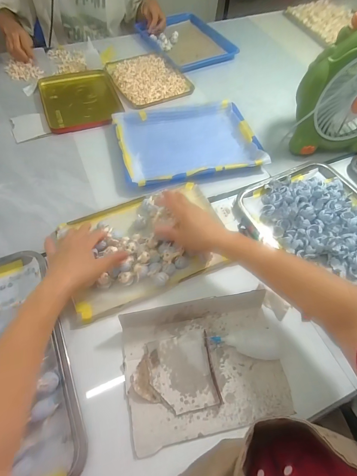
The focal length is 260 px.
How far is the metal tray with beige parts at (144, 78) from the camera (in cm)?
80.0
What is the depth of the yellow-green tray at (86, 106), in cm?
74.3
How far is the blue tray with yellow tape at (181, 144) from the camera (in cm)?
63.7
